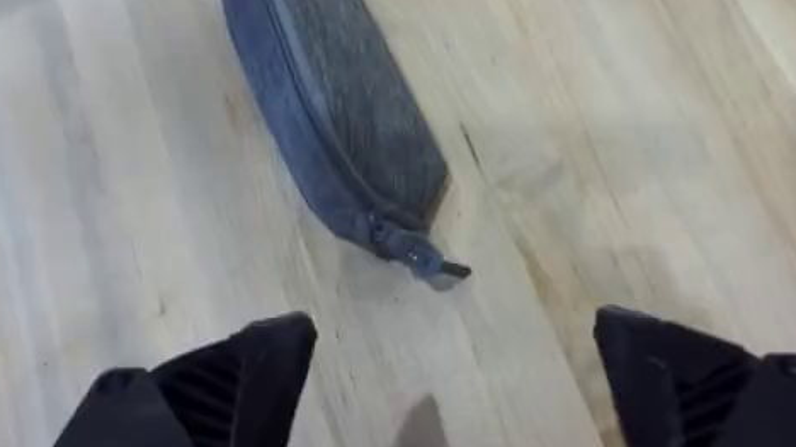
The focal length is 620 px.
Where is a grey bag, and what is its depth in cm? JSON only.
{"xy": [363, 155], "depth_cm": 30.5}
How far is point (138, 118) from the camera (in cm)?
41.1
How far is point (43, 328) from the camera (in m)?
0.38
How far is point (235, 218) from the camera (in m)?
0.38
